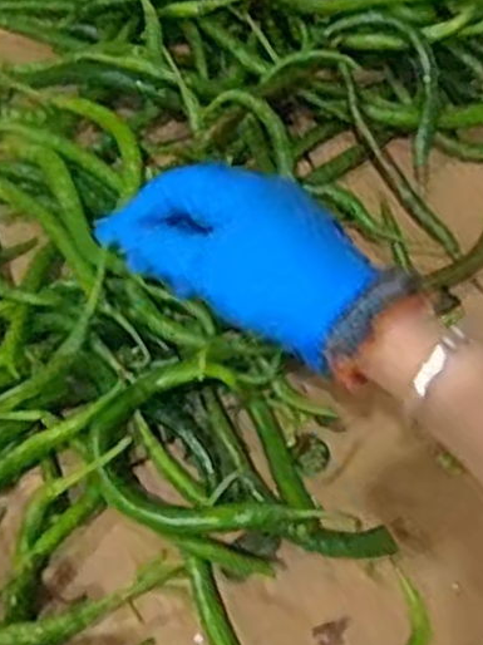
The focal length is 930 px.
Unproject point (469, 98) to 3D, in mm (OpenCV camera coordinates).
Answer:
(164, -163, 682)

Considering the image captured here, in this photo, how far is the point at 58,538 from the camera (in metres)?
0.47

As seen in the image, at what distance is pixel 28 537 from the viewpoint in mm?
477

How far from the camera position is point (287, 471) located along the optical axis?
51.6 cm

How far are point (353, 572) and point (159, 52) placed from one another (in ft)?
1.18

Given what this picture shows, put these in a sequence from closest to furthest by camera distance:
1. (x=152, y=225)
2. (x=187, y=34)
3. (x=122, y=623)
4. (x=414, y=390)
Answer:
(x=414, y=390), (x=152, y=225), (x=122, y=623), (x=187, y=34)

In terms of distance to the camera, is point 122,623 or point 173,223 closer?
point 173,223

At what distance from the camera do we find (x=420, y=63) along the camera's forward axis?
2.095ft

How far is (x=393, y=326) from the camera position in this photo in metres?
0.38

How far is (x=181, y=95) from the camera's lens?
61.3cm

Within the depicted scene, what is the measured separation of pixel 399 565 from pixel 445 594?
2.6 cm

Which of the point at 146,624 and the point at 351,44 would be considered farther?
the point at 351,44

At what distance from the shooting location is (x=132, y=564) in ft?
1.60

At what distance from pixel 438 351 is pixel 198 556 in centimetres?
17.5

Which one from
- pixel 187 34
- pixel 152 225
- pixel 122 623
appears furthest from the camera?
pixel 187 34

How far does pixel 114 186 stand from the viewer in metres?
0.57

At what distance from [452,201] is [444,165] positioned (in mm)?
32

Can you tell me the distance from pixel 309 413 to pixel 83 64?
289 mm

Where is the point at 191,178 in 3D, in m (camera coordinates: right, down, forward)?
(-0.023, -0.067, 0.426)

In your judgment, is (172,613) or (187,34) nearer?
(172,613)

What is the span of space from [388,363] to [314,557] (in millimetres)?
159

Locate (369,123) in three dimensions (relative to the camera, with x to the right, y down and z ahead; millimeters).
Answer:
(88, -139, 649)

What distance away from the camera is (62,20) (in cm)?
66.9
